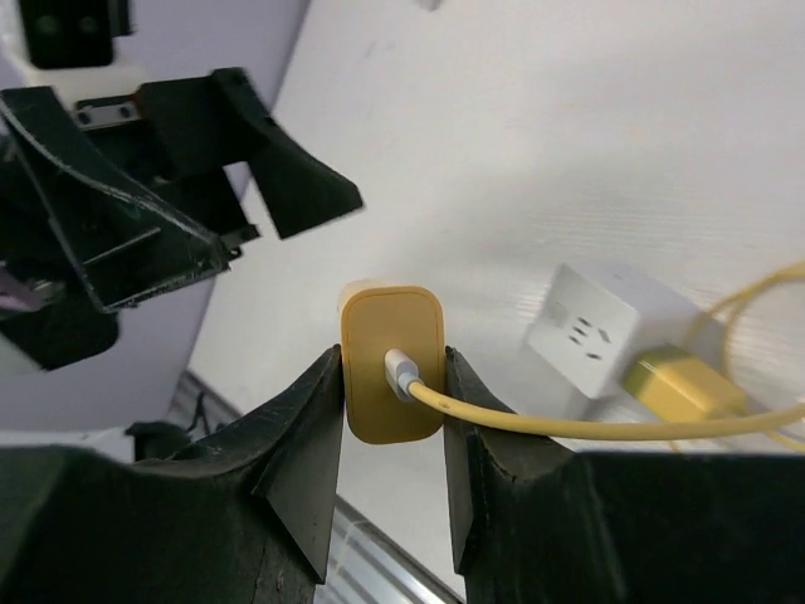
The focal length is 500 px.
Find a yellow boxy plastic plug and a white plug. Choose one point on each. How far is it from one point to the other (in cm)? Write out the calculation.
Yellow boxy plastic plug: at (384, 317), depth ≈ 13.2 cm
White plug: at (605, 313), depth ≈ 26.3 cm
Gap across the image ≈ 11.0 cm
Depth gap = 26.3 - 13.2 = 13.1 cm
Total distance = √(gap across the image² + depth gap²) = √(11.0² + 13.1²) = 17.1 cm
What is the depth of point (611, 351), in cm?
26.0
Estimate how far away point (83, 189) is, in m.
0.219
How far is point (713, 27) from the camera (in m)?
0.345
